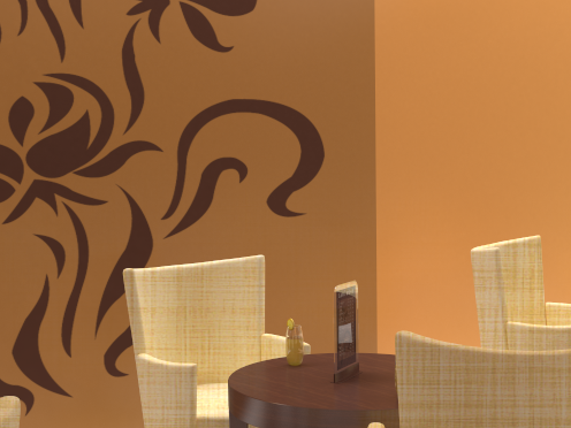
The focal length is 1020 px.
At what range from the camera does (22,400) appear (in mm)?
4570

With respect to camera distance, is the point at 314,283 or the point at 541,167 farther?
the point at 541,167

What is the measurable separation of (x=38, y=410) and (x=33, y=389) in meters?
0.10

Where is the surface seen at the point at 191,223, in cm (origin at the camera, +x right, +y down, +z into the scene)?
(-46, 5, 496)

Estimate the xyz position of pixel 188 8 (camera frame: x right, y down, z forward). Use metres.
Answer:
(-0.47, -0.99, 4.89)

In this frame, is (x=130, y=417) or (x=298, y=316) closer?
(x=130, y=417)

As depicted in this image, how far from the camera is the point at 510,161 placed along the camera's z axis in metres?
5.98

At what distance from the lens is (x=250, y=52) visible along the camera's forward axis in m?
5.07

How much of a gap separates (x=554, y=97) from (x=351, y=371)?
308 cm

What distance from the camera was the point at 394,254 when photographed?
18.3ft

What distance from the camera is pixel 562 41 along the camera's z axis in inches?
242

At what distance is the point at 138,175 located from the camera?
480 centimetres

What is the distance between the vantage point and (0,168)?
4466mm

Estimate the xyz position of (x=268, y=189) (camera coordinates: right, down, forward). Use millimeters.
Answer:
(-86, -125, 5166)

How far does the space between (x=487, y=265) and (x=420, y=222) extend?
945 millimetres

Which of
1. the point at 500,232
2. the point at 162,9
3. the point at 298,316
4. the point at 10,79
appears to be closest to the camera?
the point at 10,79

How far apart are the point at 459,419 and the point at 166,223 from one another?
101 inches

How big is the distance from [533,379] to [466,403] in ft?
0.57

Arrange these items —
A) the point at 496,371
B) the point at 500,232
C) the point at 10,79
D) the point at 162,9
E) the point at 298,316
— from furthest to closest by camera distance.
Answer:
the point at 500,232 → the point at 298,316 → the point at 162,9 → the point at 10,79 → the point at 496,371

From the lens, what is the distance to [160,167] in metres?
4.86

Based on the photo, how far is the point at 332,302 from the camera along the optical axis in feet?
17.7

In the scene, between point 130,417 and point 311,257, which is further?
point 311,257

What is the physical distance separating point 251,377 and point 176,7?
203 cm
